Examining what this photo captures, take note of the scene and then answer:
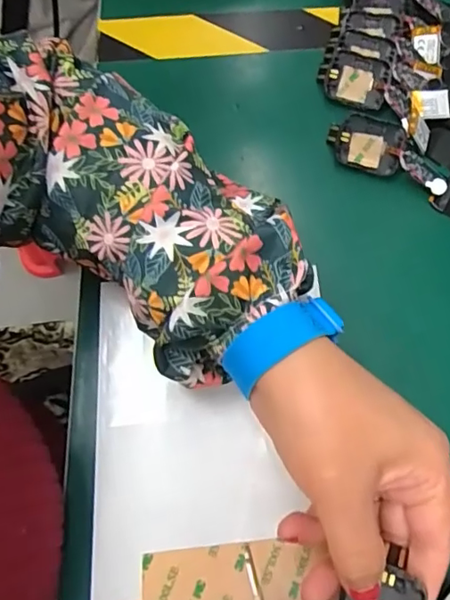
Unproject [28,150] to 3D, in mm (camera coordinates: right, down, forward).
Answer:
(-91, -71, 253)

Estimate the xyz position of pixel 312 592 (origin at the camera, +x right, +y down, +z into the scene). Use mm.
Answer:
(36, 117, 222)

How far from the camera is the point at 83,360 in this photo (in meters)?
0.31

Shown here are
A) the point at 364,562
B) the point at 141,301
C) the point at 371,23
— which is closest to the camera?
the point at 364,562

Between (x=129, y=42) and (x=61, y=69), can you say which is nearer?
(x=61, y=69)

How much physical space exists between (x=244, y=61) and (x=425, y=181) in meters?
0.15

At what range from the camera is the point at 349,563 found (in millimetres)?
199

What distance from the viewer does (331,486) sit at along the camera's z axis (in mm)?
198

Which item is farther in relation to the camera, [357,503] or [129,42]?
[129,42]

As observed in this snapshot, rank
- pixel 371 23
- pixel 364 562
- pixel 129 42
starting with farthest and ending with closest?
pixel 129 42 → pixel 371 23 → pixel 364 562

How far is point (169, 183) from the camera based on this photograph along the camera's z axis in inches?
9.71

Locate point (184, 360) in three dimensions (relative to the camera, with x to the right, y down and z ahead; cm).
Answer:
(-1.7, 2.7, 24.8)

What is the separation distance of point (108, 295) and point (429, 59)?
10.43 inches

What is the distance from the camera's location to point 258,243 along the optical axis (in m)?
0.23

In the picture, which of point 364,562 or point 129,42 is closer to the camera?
point 364,562

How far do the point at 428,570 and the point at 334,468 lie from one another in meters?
0.07

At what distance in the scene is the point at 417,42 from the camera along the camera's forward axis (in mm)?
332

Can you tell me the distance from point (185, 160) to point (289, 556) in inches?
7.82

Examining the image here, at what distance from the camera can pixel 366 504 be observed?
0.20 m

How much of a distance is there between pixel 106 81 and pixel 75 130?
0.126ft

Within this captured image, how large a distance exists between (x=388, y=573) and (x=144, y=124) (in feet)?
0.75

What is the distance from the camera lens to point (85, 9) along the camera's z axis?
0.60 meters

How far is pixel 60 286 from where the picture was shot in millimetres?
1150
